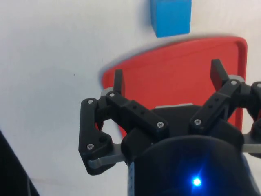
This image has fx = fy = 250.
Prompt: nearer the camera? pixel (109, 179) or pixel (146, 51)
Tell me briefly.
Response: Of pixel (109, 179) and pixel (146, 51), the lower depth value goes to pixel (146, 51).

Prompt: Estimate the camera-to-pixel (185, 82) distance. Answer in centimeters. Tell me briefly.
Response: Pixel (185, 82) is at a depth of 47.4 centimeters.

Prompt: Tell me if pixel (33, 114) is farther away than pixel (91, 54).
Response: yes

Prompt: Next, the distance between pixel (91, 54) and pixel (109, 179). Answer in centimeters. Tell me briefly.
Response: The distance of pixel (91, 54) from pixel (109, 179) is about 36.8 centimeters.

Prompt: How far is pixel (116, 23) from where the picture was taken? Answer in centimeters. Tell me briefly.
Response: From the lens, pixel (116, 23) is about 39.3 centimeters away.

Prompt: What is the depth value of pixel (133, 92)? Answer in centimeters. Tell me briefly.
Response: The camera is separated from pixel (133, 92) by 47.7 centimeters.

